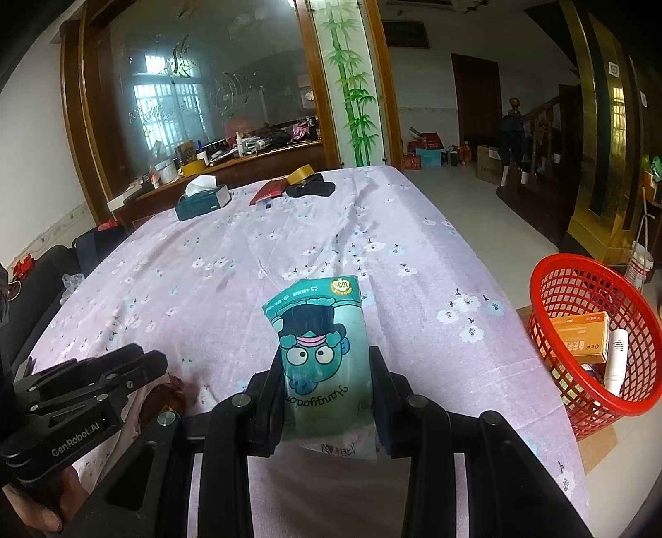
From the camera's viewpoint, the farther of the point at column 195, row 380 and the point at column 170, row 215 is the point at column 170, row 215.
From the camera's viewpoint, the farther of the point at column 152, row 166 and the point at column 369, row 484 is the point at column 152, row 166.
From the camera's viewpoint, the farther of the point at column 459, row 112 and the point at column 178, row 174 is the point at column 459, row 112.
